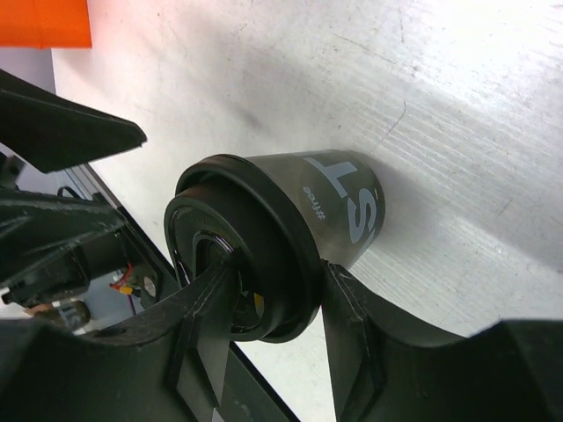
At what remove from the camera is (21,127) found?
17.9cm

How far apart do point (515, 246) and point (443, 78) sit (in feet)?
0.29

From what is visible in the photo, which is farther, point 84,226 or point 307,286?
point 84,226

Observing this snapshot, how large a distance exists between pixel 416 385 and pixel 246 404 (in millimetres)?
406

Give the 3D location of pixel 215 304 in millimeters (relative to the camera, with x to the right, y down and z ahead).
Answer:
(-20, 29, 107)

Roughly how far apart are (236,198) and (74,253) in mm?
414

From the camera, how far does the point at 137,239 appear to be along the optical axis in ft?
1.59

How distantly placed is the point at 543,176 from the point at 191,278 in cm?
16.8

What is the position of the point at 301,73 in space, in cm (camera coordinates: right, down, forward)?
(1.4, -8.7, 22.1)

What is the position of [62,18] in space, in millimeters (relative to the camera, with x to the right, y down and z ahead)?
(-244, -215, 385)

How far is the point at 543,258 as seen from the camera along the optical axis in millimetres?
158

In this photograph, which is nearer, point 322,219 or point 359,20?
point 322,219

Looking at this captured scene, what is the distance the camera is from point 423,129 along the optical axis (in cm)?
17.9

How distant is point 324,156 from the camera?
18.2cm

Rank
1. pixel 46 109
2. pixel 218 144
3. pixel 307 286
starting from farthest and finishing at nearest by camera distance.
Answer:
pixel 218 144
pixel 46 109
pixel 307 286

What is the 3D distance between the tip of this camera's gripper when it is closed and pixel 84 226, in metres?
0.09

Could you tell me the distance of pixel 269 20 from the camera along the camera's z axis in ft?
0.74

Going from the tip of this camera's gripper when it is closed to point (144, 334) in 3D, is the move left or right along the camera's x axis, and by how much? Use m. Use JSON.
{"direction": "left", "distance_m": 0.024}

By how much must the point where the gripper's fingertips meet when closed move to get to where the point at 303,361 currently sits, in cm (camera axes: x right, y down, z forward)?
(2.4, 11.6, 15.6)

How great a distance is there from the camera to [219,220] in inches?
5.06

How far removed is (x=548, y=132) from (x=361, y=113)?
0.293 feet

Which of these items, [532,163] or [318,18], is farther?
[318,18]

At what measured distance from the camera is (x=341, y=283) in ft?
0.37

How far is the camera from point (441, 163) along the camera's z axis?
6.99 inches

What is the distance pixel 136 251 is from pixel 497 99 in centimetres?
45.5

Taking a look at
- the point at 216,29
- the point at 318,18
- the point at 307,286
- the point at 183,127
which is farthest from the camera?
the point at 183,127

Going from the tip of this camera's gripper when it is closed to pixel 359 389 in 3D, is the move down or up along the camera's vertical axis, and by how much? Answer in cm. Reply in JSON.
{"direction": "down", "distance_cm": 2.8}
